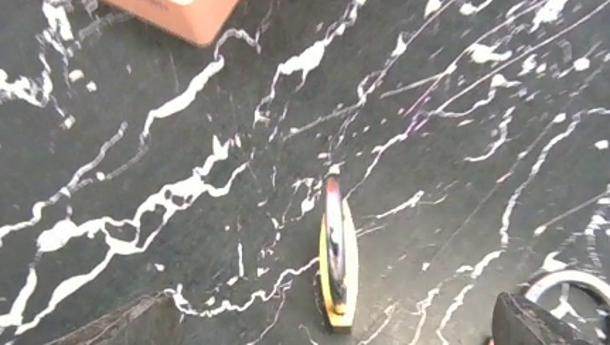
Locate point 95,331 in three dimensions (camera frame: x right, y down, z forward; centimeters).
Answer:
(-3.9, 3.0, 11.6)

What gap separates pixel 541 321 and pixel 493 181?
0.709 ft

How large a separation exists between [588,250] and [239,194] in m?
0.18

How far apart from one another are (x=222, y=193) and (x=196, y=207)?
0.62 inches

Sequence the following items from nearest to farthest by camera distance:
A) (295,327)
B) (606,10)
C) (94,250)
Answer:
(295,327), (94,250), (606,10)

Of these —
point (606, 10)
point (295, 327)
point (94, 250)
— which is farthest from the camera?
point (606, 10)

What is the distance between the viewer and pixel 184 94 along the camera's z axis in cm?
35.2

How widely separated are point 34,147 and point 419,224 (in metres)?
0.21

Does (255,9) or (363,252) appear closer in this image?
(363,252)

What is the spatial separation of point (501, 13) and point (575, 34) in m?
0.04

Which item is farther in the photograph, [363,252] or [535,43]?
[535,43]

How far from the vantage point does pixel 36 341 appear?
313 mm

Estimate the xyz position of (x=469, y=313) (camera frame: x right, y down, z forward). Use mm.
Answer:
(83, 71, 298)

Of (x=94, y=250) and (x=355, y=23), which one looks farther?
(x=355, y=23)

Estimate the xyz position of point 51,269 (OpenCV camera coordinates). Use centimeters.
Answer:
(-12.9, 5.1, 32.5)

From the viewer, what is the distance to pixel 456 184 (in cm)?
32.2

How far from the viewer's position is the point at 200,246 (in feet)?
1.06

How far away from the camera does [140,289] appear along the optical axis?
12.50 inches

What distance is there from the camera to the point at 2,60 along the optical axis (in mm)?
369

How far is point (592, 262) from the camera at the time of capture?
301 millimetres

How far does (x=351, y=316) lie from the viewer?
277 mm

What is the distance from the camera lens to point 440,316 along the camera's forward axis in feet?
0.98

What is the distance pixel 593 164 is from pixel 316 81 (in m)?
0.16
